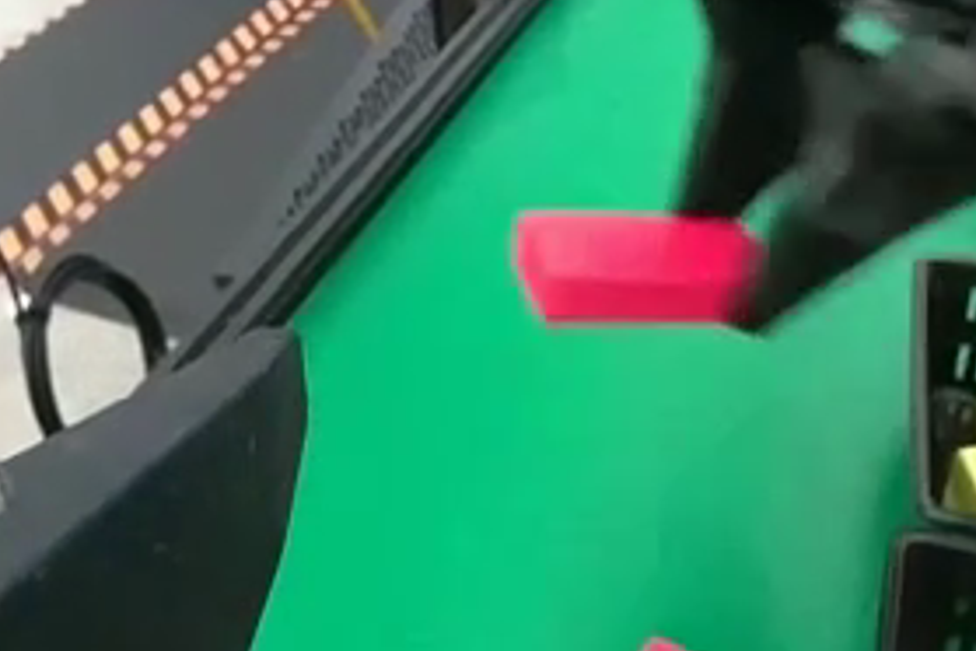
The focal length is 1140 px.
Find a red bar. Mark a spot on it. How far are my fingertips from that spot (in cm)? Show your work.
Where the fingertips would meet: at (660, 398), depth ≈ 11.0 cm
Red bar: at (634, 271), depth ≈ 27.7 cm
Forward = object depth - fingertip depth = 27.7 - 11.0 = 16.7 cm
Right of the fingertips ≈ 0.9 cm
Down from the fingertips ≈ -0.2 cm
Total distance = sqrt(forward^2 + right^2 + down^2) = sqrt(16.7^2 + 0.9^2 + (-0.2)^2) = 16.7 cm
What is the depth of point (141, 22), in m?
2.366
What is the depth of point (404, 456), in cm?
39.3
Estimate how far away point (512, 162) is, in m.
0.526
